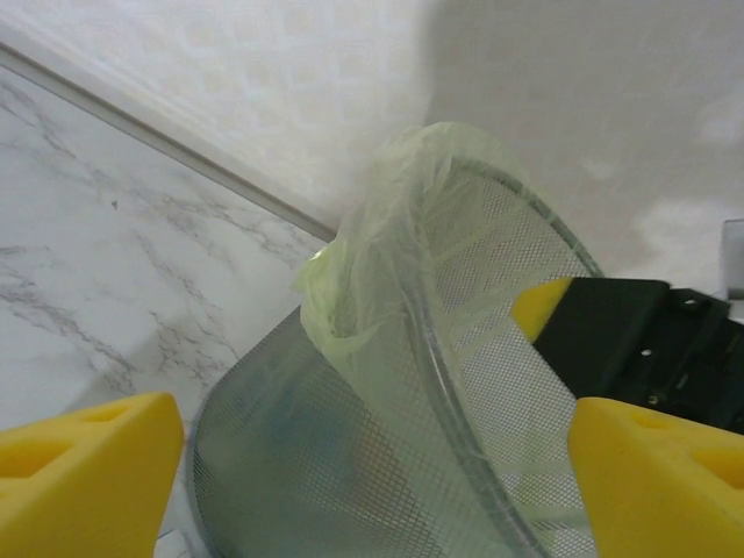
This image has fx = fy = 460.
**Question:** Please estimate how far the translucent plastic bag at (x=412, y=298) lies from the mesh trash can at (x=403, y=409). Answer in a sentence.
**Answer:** The straight-line distance between the translucent plastic bag at (x=412, y=298) and the mesh trash can at (x=403, y=409) is 0.043 m.

